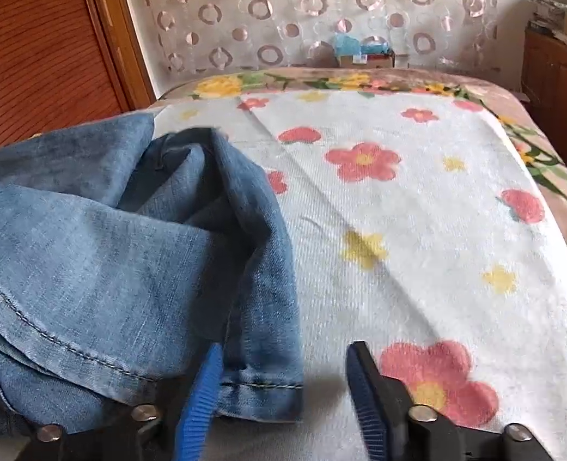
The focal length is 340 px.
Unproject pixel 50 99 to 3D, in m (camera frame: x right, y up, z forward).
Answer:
(-0.772, 0.464, 0.890)

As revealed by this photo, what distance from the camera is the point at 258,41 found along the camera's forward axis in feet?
6.161

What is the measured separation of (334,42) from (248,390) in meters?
2.075

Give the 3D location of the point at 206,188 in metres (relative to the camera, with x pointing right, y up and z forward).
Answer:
(-0.048, 0.027, 0.210)

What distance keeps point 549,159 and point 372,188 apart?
823 mm

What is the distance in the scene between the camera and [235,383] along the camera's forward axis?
0.404ft

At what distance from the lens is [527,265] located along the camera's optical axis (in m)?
0.174

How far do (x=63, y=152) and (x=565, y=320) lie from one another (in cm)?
38.9

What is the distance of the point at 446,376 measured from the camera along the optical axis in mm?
135

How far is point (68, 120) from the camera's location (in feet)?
3.212

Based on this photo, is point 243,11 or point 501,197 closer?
point 501,197

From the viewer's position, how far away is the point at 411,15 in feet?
5.104

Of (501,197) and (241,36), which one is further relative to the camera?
(241,36)

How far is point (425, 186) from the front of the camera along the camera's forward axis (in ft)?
0.782

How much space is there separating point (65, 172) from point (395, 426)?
27.8 cm

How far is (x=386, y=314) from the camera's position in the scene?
167 millimetres

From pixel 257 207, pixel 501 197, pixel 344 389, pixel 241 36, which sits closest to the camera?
pixel 344 389

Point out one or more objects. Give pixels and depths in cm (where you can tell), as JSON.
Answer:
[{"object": "pants", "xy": [79, 268]}, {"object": "white cover", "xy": [422, 247], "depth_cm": 19.6}]
